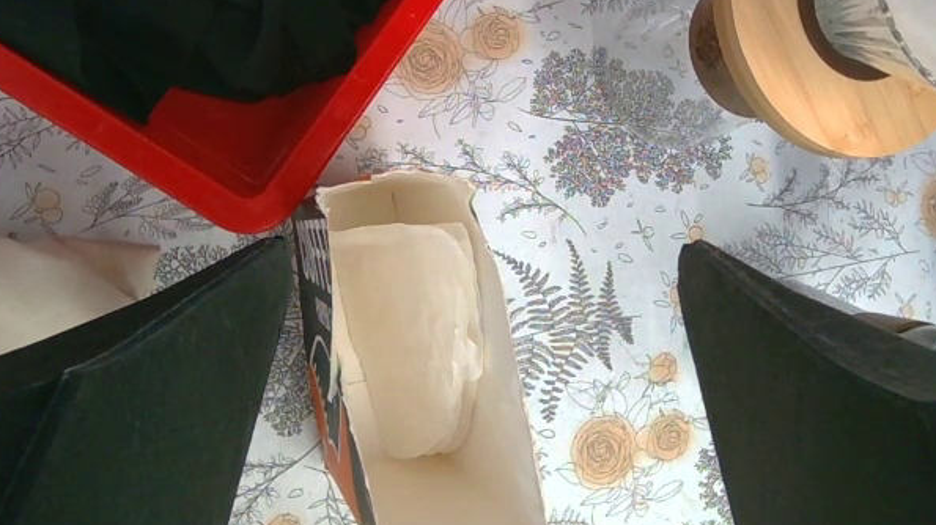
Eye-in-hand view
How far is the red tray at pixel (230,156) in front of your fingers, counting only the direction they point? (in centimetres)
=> 13.0 cm
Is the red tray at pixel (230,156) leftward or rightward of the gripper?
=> left
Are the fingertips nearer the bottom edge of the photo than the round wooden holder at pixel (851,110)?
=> yes
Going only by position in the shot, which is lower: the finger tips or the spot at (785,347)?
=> the spot at (785,347)
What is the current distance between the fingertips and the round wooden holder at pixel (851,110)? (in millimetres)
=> 181 mm
